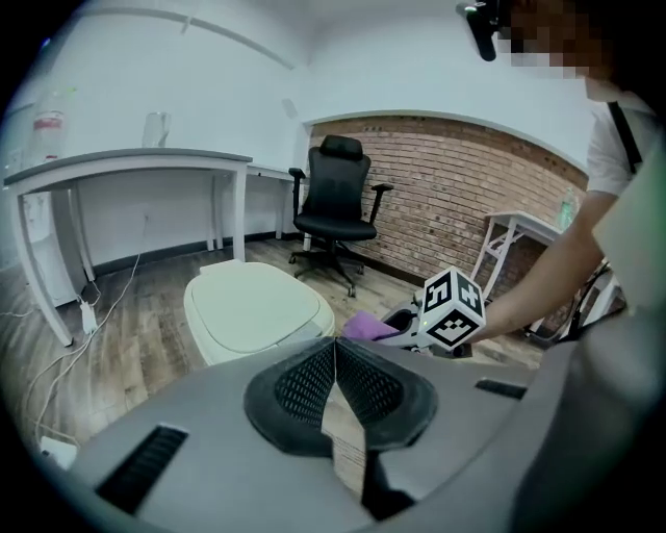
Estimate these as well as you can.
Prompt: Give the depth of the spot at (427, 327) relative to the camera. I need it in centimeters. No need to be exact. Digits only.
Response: 17

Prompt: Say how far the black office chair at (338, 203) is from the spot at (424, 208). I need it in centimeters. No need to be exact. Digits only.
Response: 69

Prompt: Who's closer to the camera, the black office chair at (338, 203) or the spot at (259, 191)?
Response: black office chair at (338, 203)

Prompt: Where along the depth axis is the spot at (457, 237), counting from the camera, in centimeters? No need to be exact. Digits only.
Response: 104

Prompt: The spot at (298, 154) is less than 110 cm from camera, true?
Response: no

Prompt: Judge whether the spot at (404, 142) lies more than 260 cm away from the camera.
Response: no

